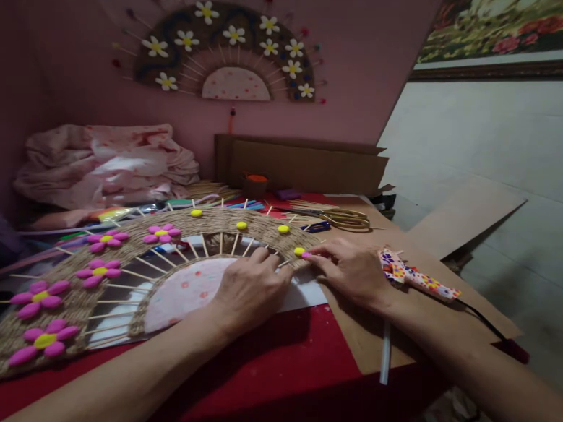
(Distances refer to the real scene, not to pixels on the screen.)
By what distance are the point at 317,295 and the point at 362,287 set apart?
90mm

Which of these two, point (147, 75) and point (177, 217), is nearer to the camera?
point (177, 217)

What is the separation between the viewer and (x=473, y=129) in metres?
1.17

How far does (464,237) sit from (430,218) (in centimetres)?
22.5

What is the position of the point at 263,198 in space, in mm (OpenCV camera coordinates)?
(-47, -46, 589)

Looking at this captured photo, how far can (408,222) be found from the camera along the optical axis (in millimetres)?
1539

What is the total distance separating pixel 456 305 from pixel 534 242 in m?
1.15

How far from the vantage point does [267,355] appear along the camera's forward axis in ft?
0.85

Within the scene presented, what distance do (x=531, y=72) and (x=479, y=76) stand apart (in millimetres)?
213

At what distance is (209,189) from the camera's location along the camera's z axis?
58.0 cm

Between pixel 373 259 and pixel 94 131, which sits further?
pixel 94 131

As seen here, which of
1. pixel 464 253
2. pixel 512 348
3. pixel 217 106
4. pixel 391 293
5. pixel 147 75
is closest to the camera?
pixel 391 293

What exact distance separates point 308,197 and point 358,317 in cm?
39.8

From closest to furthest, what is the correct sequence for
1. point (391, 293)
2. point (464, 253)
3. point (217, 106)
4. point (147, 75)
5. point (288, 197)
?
point (391, 293) < point (147, 75) < point (217, 106) < point (288, 197) < point (464, 253)

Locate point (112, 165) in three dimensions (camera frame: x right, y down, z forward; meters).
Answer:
(-0.301, -0.109, 0.406)

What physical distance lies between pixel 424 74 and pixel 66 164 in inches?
75.49

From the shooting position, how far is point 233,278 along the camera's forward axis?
270mm

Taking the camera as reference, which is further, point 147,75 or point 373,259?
point 147,75

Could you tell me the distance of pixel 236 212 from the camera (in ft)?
1.29

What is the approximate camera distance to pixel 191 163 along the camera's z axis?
54.2 cm

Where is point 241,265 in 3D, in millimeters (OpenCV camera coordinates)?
(-48, 85, 281)

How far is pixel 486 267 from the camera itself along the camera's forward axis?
1215 millimetres

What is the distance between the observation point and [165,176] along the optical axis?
0.52m
